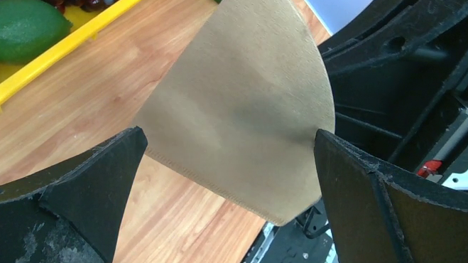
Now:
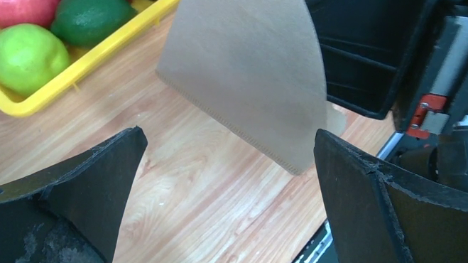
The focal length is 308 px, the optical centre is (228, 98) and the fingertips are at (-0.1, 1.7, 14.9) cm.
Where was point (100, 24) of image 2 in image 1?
[32, 39]
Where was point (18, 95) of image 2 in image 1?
out of view
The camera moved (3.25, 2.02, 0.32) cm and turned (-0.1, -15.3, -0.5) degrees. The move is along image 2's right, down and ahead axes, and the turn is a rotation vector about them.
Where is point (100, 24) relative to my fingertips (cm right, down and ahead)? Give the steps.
Same point in image 1: (32, 39)
Lens distortion: small
With the camera's turn undone = (32, 39) rotated by (0.1, 15.3, 0.5) degrees = (133, 44)
Disparity in x = 133 - 100 = 33 px
Pixels from centre = 133 - 228 = -95 px
Depth = (focal length * move right - pixels from centre * move ahead) / disparity = (308 * 3.25 - (-95) * 0.32) / 33 = (1001 - (-30.4)) / 33 = 1031.4 / 33 = 31.3 cm
Right of the camera ≈ -13.1 cm
Down from the camera ≈ -7.6 cm
From the fingertips = (right, down, depth) - fingertips = (-13.1, -7.6, 31.3) - (-0.1, 1.7, 14.9) = (-13.0, -9.3, 16.4) cm
Is that point where the fingertips would close? no
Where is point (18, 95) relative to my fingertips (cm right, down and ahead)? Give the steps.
Same point in image 1: out of view, so can't triangulate
Depth ≈ 30.2 cm
Right of the camera ≈ -20.8 cm
Down from the camera ≈ -0.3 cm
From the fingertips = (right, down, depth) - fingertips = (-20.8, -0.3, 30.2) - (-0.1, 1.7, 14.9) = (-20.7, -2.0, 15.3) cm
Is that point where the fingertips would close? no
